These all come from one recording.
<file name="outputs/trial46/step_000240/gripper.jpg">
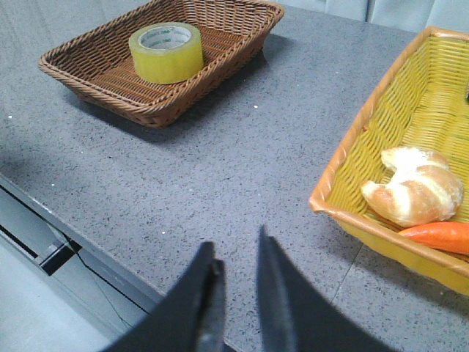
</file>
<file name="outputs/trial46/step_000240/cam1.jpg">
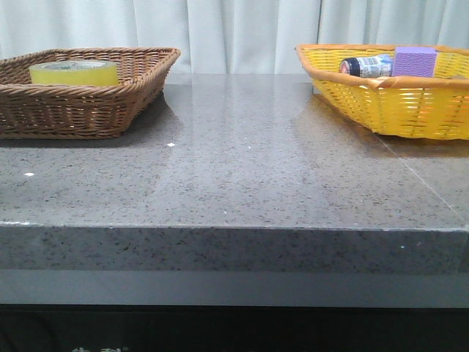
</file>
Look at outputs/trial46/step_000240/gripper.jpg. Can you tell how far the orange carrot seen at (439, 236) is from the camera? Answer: Roughly 314 millimetres.
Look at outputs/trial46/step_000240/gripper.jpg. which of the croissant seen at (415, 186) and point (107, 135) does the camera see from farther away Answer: Point (107, 135) is further away.
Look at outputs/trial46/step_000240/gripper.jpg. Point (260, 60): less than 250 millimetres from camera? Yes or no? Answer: no
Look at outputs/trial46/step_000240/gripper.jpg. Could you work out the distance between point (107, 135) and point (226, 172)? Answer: About 183 millimetres, straight-line.
